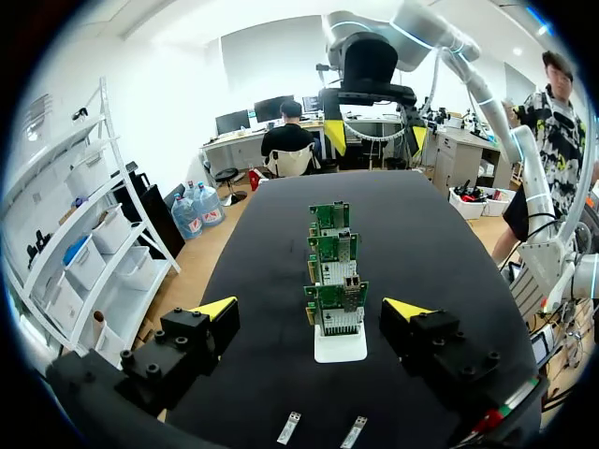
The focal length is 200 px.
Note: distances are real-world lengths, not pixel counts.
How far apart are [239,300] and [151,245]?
1.58 meters

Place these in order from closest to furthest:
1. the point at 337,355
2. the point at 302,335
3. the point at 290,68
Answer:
the point at 337,355, the point at 302,335, the point at 290,68

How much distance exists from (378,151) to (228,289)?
7.384 ft

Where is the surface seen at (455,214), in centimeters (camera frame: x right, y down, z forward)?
(44.5, -4.3, 47.7)

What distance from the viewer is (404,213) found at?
20.13 inches

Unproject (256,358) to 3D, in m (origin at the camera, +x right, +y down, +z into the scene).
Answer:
(-0.083, 0.208, 0.259)

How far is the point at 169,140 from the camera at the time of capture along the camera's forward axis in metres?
1.74

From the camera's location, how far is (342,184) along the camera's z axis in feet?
2.28

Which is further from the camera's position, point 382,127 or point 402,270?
point 382,127

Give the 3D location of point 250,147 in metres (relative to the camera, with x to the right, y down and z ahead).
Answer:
(-0.940, -1.315, 2.886)

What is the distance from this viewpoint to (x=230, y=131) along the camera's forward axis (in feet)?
9.02

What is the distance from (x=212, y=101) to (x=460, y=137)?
11.469 ft

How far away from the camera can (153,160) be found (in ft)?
5.08

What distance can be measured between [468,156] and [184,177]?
325.3 cm

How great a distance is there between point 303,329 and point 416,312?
0.832 feet

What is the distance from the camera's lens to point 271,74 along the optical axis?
2.24 meters

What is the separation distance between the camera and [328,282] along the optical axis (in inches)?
11.32

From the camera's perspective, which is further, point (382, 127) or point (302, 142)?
point (382, 127)

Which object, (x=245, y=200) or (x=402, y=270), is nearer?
(x=402, y=270)

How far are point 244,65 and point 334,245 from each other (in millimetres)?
3327

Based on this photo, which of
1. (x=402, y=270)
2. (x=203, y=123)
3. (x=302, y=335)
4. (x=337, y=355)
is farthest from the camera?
(x=203, y=123)

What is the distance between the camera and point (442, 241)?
0.41 m

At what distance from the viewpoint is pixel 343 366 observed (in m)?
0.24
